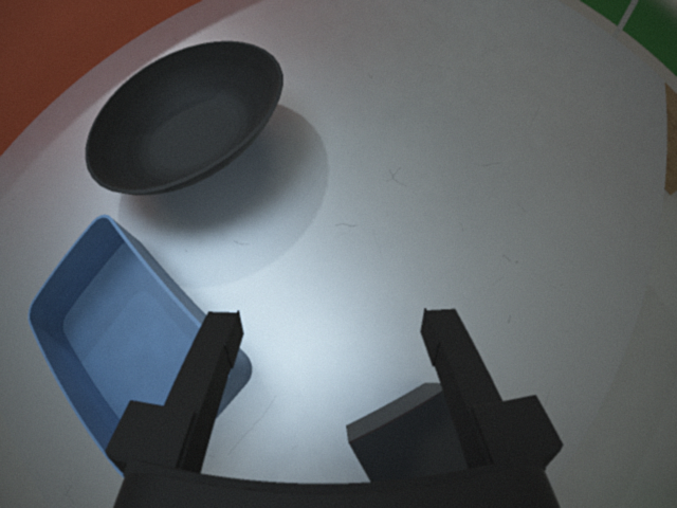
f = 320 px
**Question:** Camera distance of the tray at [116, 328]? I need it in cm.
**Answer:** 17.6cm

**Question:** Where along the depth axis is the bowl at [183, 118], counting from the camera? I need it in cm.
**Answer:** 24.2cm

**Question:** Length of the straight line joining the bowl at [183, 118] and the block at [407, 437]? I need it in cm.
**Answer:** 28.3cm

**Question:** Where along the depth axis is the point at [209, 173], counting from the camera? I need it in cm.
**Answer:** 17.9cm

